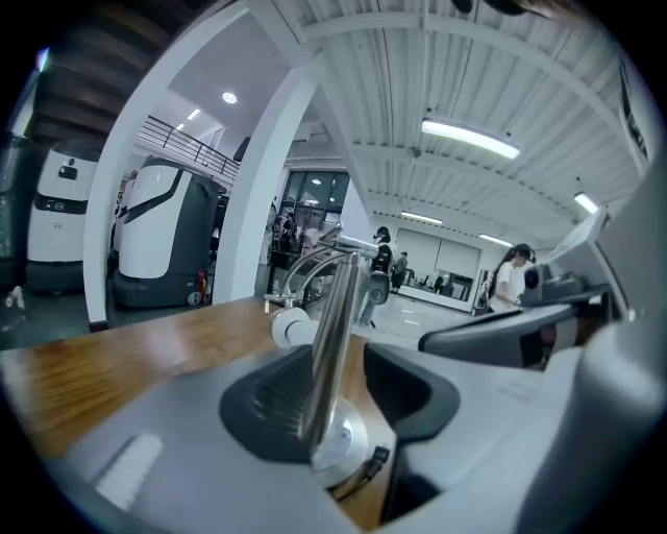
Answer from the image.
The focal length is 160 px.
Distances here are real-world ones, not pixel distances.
<question>What is the distance between pixel (257,196) and pixel (362,196), measured point to point? Answer in a sentence.</question>
<answer>The direct distance between pixel (257,196) and pixel (362,196) works out to 3.09 meters.</answer>
<question>Find the distance between pixel (283,260) and the camera. Answer in a sentence.</question>
<answer>The distance from the camera to pixel (283,260) is 1.40 meters.</answer>
<question>What's the distance to pixel (249,314) from the camera position? Answer in a sentence.</question>
<answer>The camera is separated from pixel (249,314) by 0.40 meters.</answer>
<question>What is the depth value of pixel (270,156)? Answer in a sentence.</question>
<answer>The distance between the camera and pixel (270,156) comes out to 0.88 meters.</answer>
<question>Is pixel (257,196) less than 2 meters from the camera?</question>
<answer>Yes</answer>
<question>Which one is farther, camera-wise: pixel (419,239) or pixel (362,196)? Answer in a sentence.</question>
<answer>Of pixel (419,239) and pixel (362,196), the camera is farther from pixel (419,239).</answer>
<question>Please estimate how far pixel (270,156) lies from pixel (283,260). Answer in a sentence.</question>
<answer>The direct distance between pixel (270,156) and pixel (283,260) works out to 0.85 meters.</answer>
